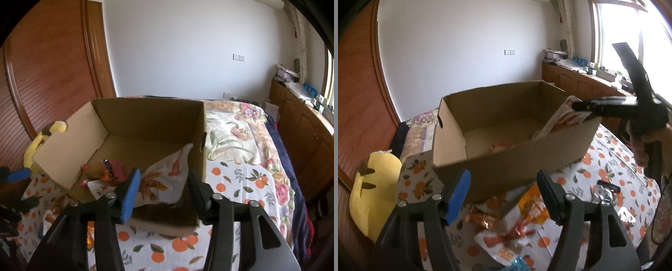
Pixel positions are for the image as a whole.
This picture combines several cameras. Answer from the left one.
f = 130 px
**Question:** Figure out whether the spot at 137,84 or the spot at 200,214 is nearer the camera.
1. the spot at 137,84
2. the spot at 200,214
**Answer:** 2

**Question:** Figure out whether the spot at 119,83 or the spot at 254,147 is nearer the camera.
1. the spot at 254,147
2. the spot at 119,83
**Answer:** 1

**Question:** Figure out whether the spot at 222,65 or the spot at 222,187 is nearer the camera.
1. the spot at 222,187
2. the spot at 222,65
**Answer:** 1

